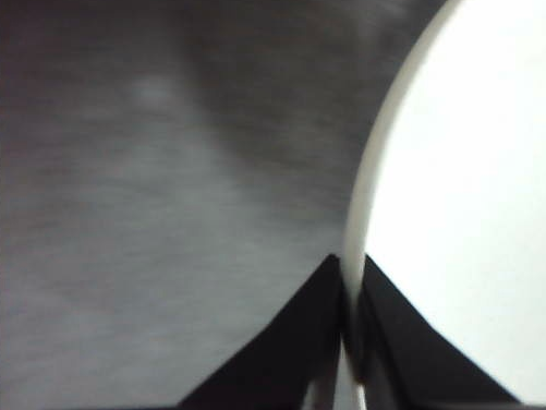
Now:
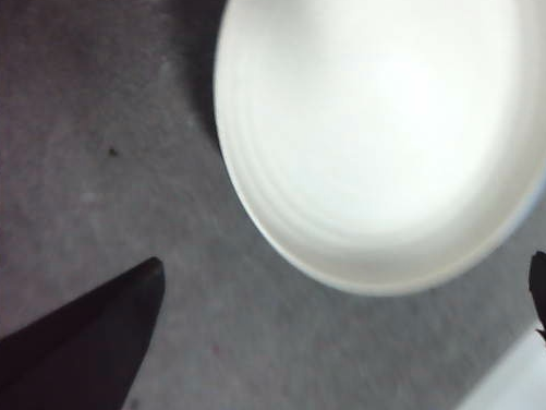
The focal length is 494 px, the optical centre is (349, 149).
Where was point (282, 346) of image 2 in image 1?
hidden
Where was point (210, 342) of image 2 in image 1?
hidden
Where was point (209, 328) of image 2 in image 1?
hidden
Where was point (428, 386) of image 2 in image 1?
out of view
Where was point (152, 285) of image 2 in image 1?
on the gripper
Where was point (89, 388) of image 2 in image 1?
on the gripper
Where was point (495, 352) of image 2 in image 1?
out of view
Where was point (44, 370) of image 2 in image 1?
on the gripper
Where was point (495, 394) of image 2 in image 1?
out of view
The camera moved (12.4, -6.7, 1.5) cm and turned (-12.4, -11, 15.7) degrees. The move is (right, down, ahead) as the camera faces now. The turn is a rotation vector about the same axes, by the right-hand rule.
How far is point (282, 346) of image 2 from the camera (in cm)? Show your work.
Match in image 1: hidden, so can't triangulate
Depth ≈ 26.2 cm
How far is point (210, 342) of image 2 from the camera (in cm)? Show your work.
Match in image 1: hidden, so can't triangulate
Depth ≈ 24.5 cm
